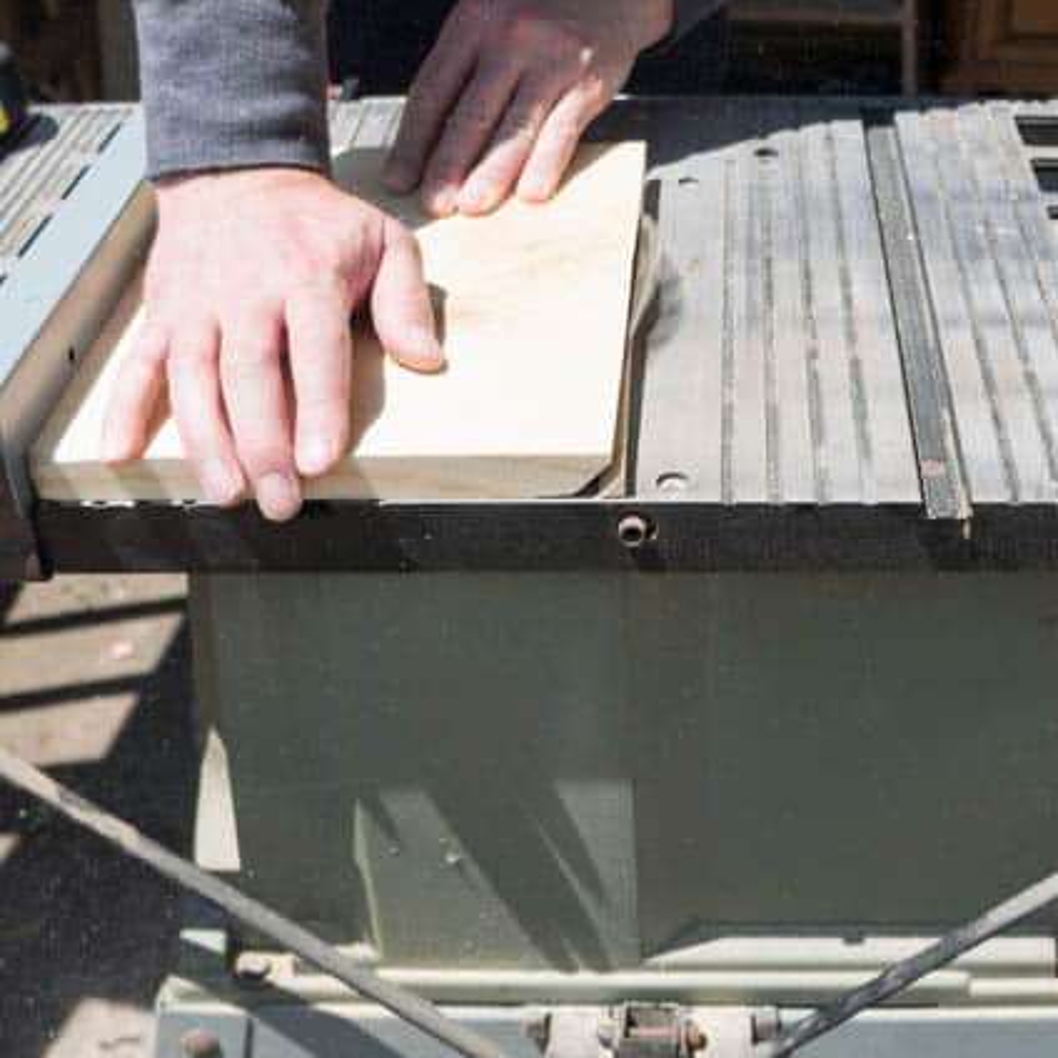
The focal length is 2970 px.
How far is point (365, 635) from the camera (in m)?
1.110
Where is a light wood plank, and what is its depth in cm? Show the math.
Pixel: (487, 383)
Opposite edges: (38, 492), (627, 293)
Size in pixels = √((627 − 38)² + (492 − 293)²) = 622 px
Actual size ≈ 22.3 cm
Distance = focal length × actual size / size in pixels = 2970 × 22.3 / 622 = 106.5 cm
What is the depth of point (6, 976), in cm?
185.8
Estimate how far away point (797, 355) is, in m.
1.116
